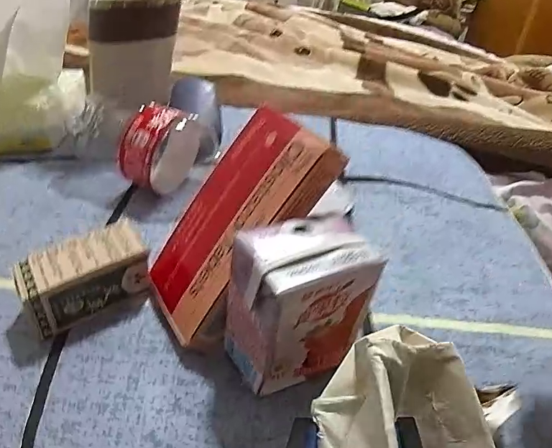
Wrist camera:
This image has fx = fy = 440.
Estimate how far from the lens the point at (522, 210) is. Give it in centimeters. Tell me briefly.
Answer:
From the viewpoint of this photo, the point at (522, 210) is 56.4 cm away.
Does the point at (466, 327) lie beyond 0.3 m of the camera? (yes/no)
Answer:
no
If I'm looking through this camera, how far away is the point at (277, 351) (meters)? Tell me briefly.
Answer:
Measured from the camera, the point at (277, 351) is 0.172 m away.
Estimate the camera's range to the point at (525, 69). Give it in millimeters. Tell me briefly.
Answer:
The point at (525, 69) has a depth from the camera of 1028 mm.
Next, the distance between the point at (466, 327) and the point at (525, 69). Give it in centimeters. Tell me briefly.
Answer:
The point at (525, 69) lies at a distance from the point at (466, 327) of about 108.8 cm.
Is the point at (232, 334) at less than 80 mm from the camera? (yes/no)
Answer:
no
